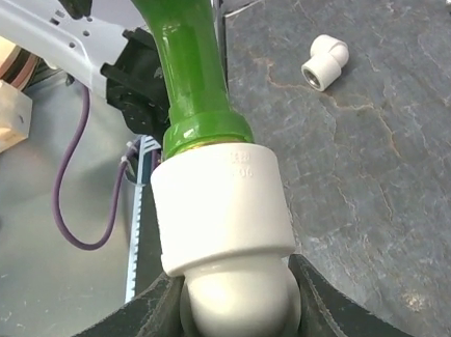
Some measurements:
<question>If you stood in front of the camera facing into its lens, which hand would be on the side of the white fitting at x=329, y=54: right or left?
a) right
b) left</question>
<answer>b</answer>
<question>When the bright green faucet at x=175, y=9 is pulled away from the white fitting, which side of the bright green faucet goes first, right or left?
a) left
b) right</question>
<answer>a</answer>
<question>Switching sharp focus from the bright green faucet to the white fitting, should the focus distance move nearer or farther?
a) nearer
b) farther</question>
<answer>b</answer>
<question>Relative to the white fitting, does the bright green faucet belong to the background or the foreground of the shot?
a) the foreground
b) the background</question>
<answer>a</answer>
